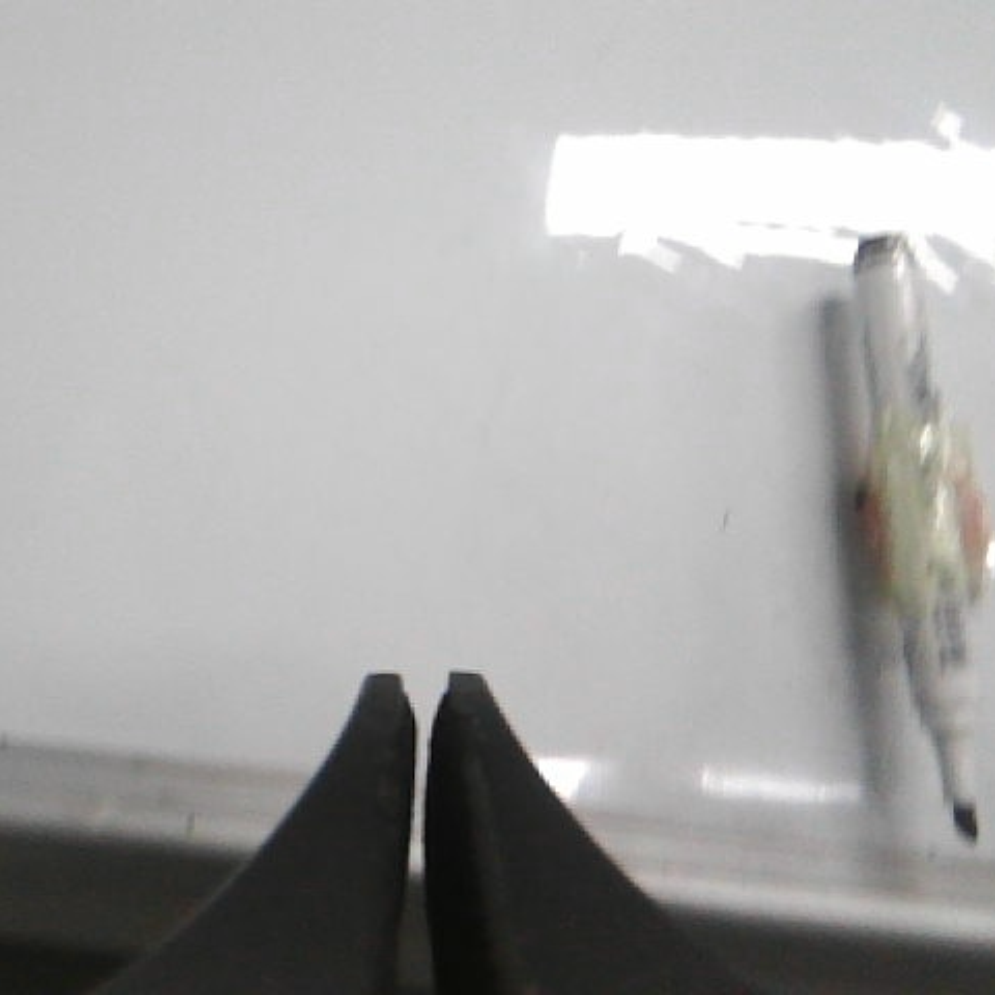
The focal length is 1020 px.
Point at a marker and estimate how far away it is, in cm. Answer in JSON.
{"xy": [921, 502], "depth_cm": 24.7}
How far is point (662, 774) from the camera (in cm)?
25.1
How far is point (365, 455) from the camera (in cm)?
27.2
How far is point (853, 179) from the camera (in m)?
0.287
